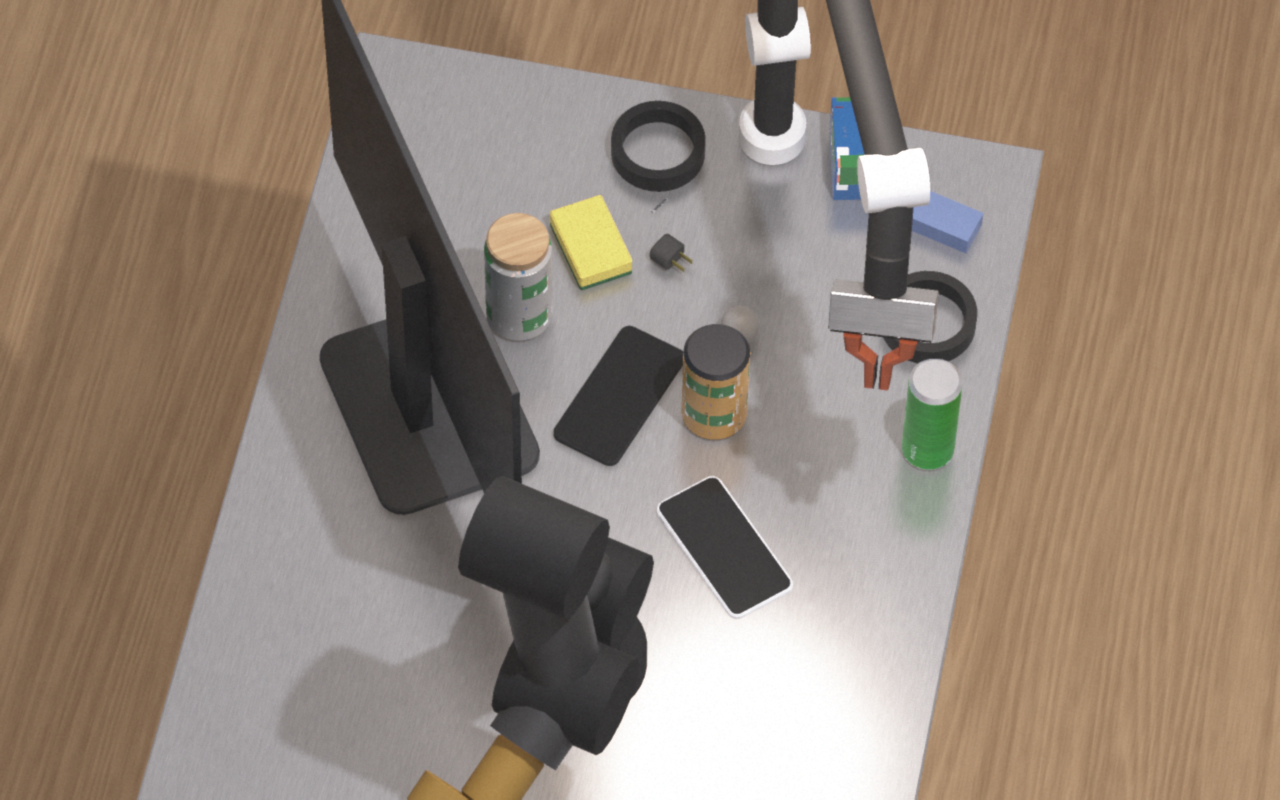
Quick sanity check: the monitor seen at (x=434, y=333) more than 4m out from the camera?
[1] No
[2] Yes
2
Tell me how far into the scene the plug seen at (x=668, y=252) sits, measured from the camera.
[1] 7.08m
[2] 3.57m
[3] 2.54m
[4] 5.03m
4
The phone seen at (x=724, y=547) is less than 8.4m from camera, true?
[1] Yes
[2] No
1
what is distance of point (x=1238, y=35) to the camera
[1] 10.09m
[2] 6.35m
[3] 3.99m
2
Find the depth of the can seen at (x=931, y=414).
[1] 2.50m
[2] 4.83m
2
